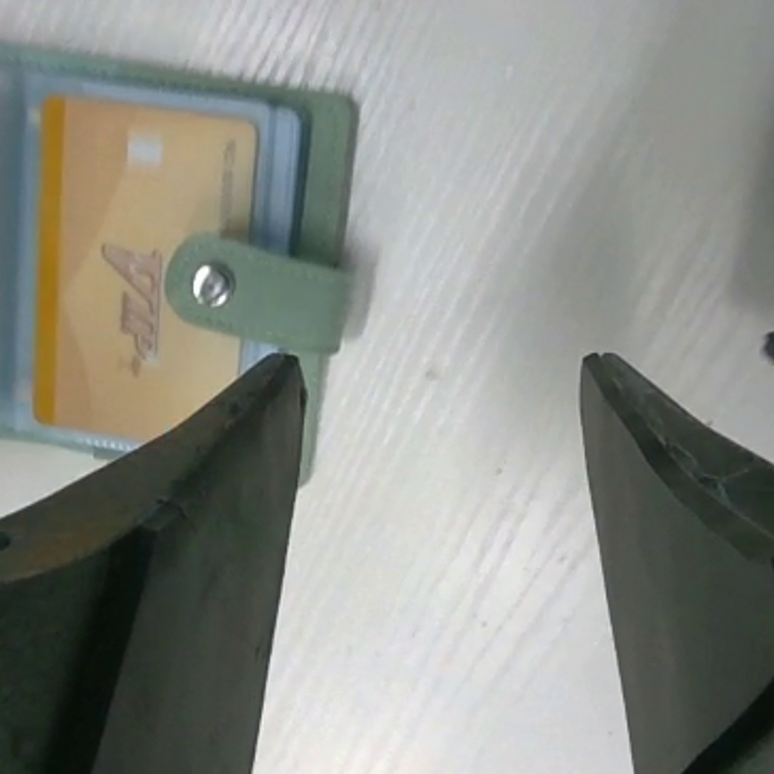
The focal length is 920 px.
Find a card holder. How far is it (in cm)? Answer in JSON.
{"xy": [137, 169], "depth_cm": 22.2}
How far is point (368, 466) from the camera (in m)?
0.241
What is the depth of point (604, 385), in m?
0.128
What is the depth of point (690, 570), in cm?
8.4
